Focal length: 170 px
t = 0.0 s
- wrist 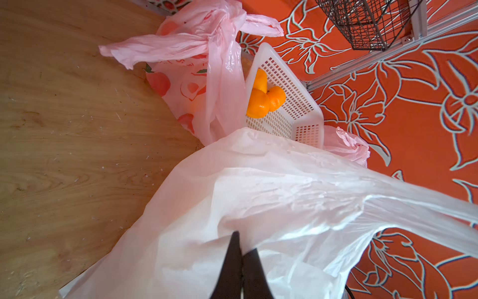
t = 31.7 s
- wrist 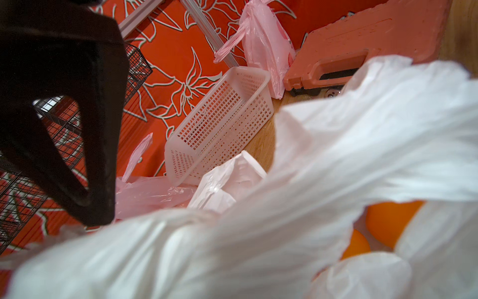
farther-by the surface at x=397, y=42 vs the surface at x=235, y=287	21.4 cm
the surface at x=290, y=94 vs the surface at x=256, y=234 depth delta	38.0 cm
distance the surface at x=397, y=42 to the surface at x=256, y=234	37.8 cm
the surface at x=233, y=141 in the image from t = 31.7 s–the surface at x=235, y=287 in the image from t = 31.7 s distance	35.8 cm
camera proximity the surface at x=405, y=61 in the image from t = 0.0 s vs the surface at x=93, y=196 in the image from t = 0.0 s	the surface at x=93, y=196 in the image from t = 0.0 s
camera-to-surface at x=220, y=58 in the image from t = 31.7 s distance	43.6 cm
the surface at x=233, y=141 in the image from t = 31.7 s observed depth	41.6 cm
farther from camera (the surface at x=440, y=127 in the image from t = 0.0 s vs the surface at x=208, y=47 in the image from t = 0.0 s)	the surface at x=440, y=127 in the image from t = 0.0 s
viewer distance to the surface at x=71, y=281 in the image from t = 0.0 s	22.3 cm
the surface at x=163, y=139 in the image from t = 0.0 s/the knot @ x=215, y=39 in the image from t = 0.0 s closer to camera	the knot @ x=215, y=39 in the image from t = 0.0 s
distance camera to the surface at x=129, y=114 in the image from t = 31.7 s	55.6 cm
